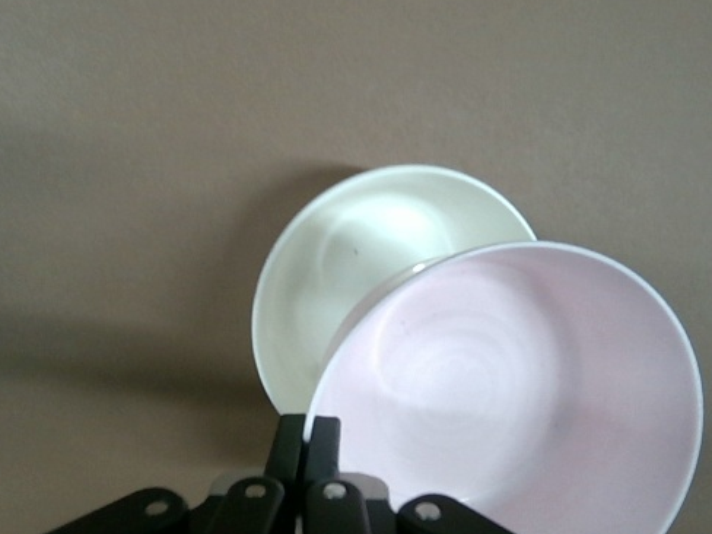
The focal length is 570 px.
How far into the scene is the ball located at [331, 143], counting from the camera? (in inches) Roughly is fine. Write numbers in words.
not in frame
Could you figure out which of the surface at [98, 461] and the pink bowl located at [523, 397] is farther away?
the surface at [98, 461]
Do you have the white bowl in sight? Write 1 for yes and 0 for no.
1
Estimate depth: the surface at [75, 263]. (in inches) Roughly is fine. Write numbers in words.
nine inches
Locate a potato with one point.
not in this picture
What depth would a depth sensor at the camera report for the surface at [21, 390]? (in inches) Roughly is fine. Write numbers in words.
nine inches
